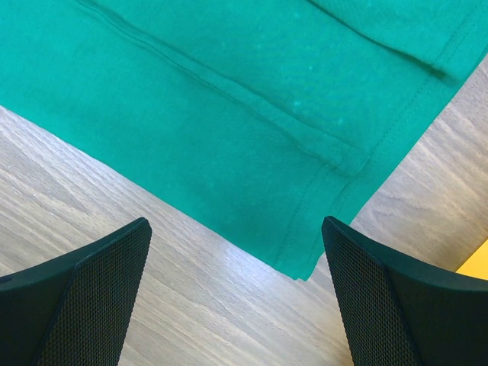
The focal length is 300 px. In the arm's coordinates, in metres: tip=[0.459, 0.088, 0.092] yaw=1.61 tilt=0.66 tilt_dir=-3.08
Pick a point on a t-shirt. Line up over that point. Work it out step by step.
T-shirt: at (252, 114)
Spot straight below the gripper: (240, 193)
Error right in the image: about 0.009 m
Error up in the image: about 0.054 m
Image right, in the arm's axes = (cos(yaw), sin(yaw)) = (cos(1.61), sin(1.61)) = (-0.039, 0.999)
Image up, in the arm's axes = (-sin(yaw), cos(yaw)) = (-0.999, -0.039)
Move = error right * image right + error up * image up = 0.009 * (-0.039, 0.999) + 0.054 * (-0.999, -0.039) = (-0.054, 0.007) m
Goal = tip + move = (0.459, 0.088) + (-0.054, 0.007) = (0.405, 0.095) m
Distance to move = sqrt((-0.054)^2 + 0.007^2) = 0.054 m
Already lined up (within 0.02 m)? 0.054 >= 0.02, so no
